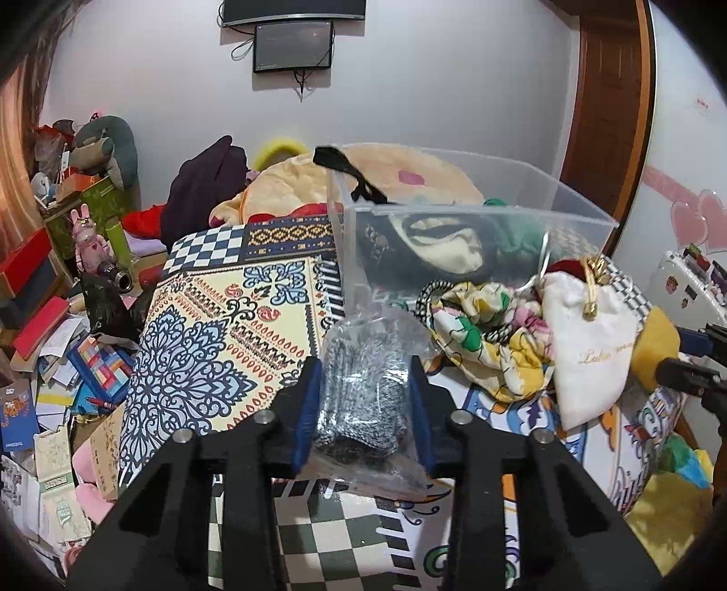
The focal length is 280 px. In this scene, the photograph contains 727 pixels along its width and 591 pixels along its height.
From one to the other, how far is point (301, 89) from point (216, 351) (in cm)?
152.0

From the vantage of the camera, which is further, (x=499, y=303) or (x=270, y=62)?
(x=270, y=62)

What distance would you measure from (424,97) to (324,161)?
161.8cm

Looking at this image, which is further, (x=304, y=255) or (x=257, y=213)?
(x=257, y=213)

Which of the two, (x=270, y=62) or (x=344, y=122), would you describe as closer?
(x=270, y=62)

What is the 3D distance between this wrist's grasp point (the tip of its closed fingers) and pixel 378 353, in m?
0.011

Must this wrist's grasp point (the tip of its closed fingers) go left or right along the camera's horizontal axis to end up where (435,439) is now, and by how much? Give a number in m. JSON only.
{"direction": "right", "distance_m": 0.021}

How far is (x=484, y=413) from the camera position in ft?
0.431

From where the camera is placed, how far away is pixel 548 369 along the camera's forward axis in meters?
0.133

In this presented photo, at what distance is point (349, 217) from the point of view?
0.135 metres

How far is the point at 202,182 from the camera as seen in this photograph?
66.0cm

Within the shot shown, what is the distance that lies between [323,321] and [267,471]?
0.124 metres

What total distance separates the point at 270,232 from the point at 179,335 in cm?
13.9

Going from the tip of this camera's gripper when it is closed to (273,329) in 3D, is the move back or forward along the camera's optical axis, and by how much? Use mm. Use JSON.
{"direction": "forward", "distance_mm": 42}

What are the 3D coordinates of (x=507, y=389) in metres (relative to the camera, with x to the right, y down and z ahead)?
(0.078, 0.052, 0.132)

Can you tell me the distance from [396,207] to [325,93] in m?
1.499

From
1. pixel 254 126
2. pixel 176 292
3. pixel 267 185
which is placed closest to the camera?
pixel 176 292

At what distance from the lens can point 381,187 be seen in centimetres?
28.6

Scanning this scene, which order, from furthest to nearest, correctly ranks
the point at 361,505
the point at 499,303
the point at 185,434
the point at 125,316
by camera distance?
the point at 125,316, the point at 499,303, the point at 361,505, the point at 185,434

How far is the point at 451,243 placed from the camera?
16.1 centimetres

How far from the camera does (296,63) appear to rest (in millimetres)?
1011

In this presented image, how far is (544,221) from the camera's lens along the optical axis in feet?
0.523

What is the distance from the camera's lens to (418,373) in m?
0.105

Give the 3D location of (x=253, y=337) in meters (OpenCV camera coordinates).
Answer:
(-0.070, 0.028, 0.167)

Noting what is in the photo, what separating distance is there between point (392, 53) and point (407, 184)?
4.812 ft

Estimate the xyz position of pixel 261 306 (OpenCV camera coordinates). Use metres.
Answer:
(-0.072, 0.009, 0.188)

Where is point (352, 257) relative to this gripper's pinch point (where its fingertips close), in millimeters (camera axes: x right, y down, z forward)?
(-6, -55, 23)
